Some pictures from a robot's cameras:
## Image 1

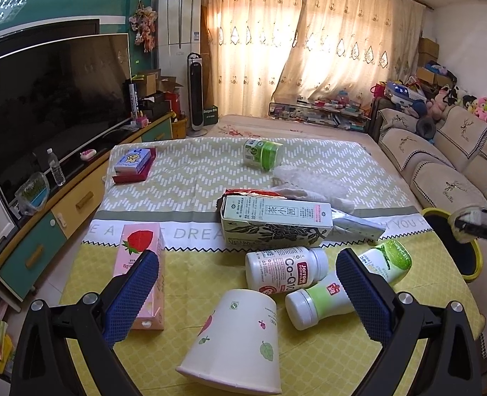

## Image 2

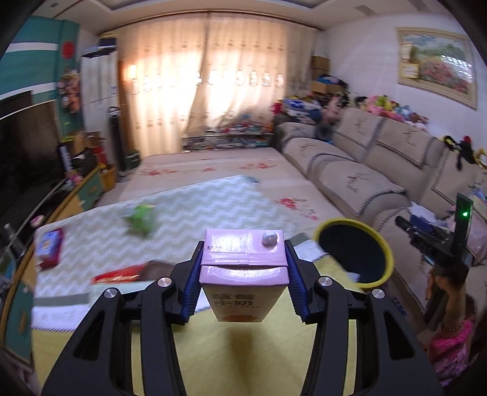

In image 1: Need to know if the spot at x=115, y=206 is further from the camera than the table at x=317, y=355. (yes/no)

yes

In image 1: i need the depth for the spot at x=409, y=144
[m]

1.380 meters

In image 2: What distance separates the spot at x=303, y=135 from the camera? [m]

2.013 meters

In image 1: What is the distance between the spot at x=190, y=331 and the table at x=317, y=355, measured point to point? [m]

0.127 meters

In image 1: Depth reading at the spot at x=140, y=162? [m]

0.384 meters

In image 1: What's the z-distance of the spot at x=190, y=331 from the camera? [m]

0.180 meters

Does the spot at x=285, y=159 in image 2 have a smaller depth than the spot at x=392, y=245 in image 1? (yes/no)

no

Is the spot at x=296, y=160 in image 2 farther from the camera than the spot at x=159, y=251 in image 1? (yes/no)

yes

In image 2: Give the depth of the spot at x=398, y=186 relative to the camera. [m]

1.075 meters

